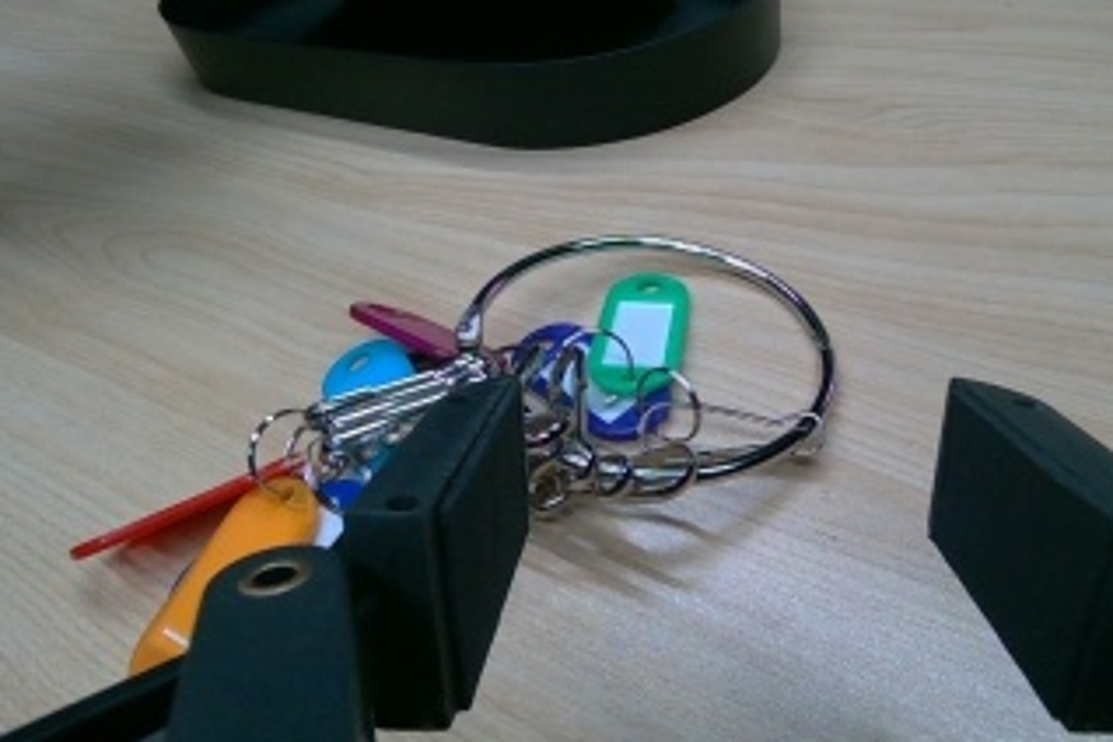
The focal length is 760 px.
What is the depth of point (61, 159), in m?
0.306
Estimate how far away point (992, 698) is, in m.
0.123
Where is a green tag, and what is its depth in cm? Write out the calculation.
Pixel: (649, 302)
Opposite edges: (599, 327), (685, 344)
Apparent span = sqrt((685 - 599)**2 + (344 - 327)**2) = 88 px
Actual span ~ 2.2 cm
Depth = focal length * actual span / apparent span = 760 * 2.2 / 88 = 19.0 cm
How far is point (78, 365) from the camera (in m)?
0.212
